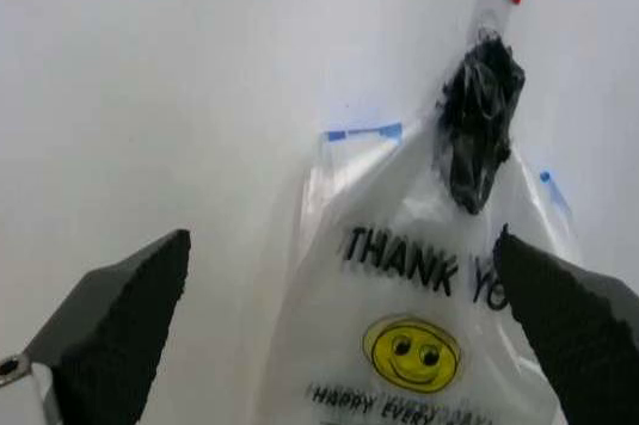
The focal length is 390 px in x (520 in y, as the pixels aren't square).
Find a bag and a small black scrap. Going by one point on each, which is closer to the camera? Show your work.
Bag: at (407, 389), depth ≈ 45.8 cm
Small black scrap: at (481, 94), depth ≈ 37.4 cm
Compare the depths: 37.4 < 45.8
Answer: small black scrap
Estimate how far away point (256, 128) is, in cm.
38.8
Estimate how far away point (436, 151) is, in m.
0.395
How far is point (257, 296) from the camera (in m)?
0.438
